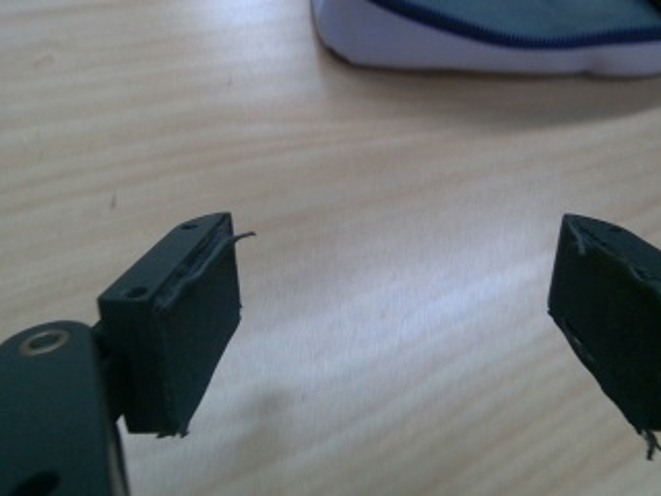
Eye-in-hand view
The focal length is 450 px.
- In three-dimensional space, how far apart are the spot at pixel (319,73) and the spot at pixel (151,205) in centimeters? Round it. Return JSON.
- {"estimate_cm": 10}
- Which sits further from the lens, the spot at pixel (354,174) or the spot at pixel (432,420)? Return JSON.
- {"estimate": "spot at pixel (354,174)"}
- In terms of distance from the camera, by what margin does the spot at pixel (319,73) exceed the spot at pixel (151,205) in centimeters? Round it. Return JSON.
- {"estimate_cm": 4}
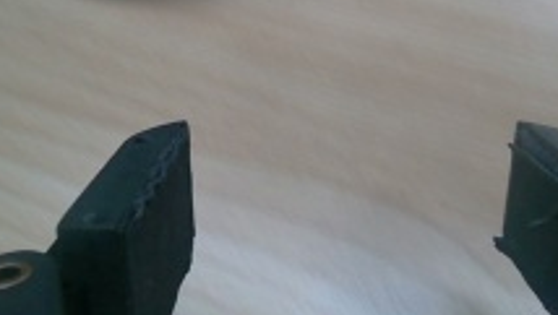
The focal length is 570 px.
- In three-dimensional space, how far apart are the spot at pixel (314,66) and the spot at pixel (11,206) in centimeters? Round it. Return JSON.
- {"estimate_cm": 10}
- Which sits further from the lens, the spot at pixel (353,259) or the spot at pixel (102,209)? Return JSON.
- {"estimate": "spot at pixel (353,259)"}
